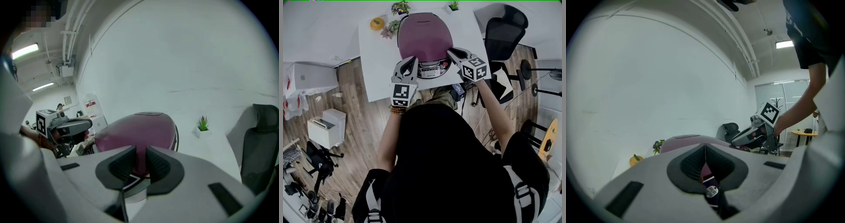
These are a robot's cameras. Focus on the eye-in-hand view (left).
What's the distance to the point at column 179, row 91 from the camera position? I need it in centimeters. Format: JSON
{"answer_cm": 38.7}
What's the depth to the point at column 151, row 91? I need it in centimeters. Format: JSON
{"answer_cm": 50.6}
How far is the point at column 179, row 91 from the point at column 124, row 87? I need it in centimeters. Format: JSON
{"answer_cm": 52.6}
